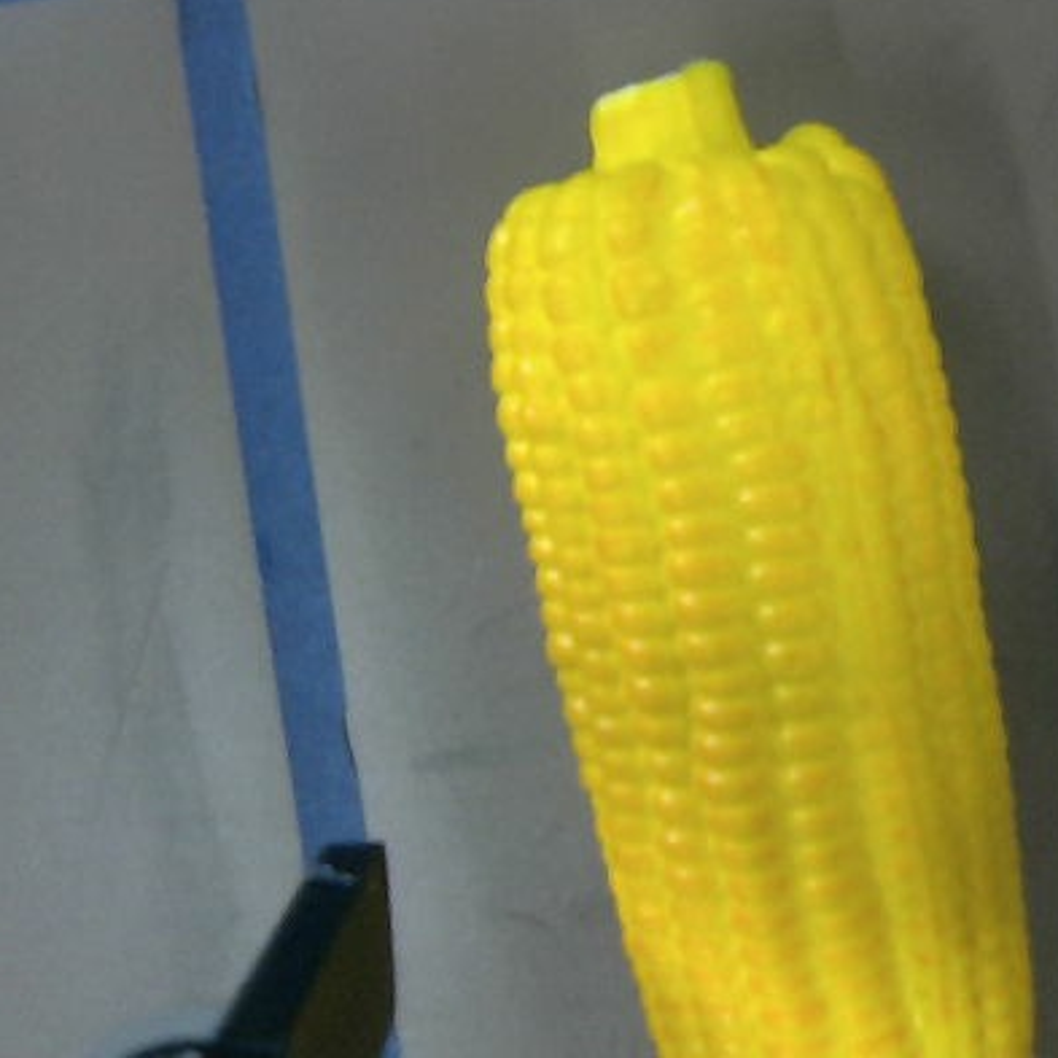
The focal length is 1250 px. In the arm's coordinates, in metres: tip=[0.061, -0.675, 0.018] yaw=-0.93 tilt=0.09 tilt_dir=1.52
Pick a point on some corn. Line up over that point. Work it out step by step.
Corn: pixel (728, 418)
Spot straight below the gripper: (763, 866)
Error right in the picture ≈ -0.003 m
Error up in the picture ≈ 0.060 m
Picture right, in the arm's axes = (cos(yaw), sin(yaw)) = (cos(-0.93), sin(-0.93)) = (0.598, -0.802)
Picture up, in the arm's axes = (-sin(yaw), cos(yaw)) = (0.802, 0.598)
Move = error right · picture right + error up · picture up = -0.003 · (0.598, -0.802) + 0.060 · (0.802, 0.598) = (0.046, 0.038) m
Target = tip + move = (0.061, -0.675) + (0.046, 0.038) = (0.107, -0.637) m
Distance to move = √(0.046² + 0.038²) = 0.060 m
Lined up to begin with (within 0.02 m)? 0.060 ≥ 0.02, so no
